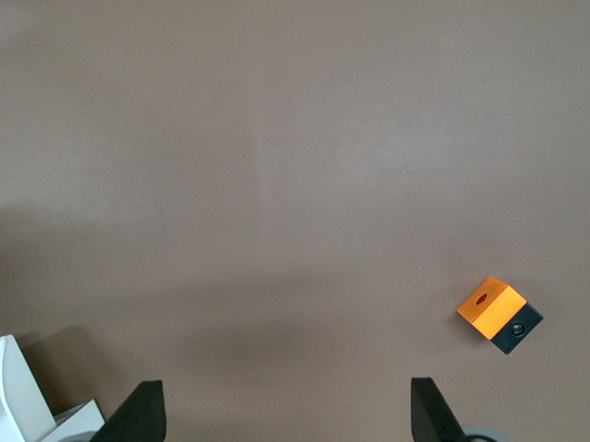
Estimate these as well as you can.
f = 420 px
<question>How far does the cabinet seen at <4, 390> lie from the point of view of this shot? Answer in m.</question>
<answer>0.55 m.</answer>
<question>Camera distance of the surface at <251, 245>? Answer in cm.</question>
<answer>64 cm.</answer>
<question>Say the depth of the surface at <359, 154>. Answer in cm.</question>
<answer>62 cm.</answer>
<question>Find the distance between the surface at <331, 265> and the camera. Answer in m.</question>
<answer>0.63 m.</answer>
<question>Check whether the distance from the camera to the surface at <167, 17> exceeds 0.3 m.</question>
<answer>Yep.</answer>
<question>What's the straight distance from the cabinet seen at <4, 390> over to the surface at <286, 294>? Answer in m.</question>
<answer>0.39 m.</answer>
